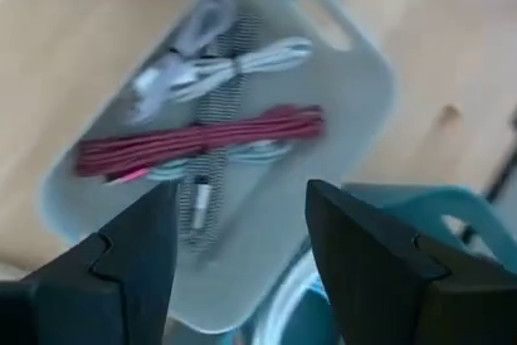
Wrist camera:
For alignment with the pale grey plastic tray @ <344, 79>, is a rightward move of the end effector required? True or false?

true

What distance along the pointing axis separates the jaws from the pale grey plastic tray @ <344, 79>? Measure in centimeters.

approximately 18.9cm

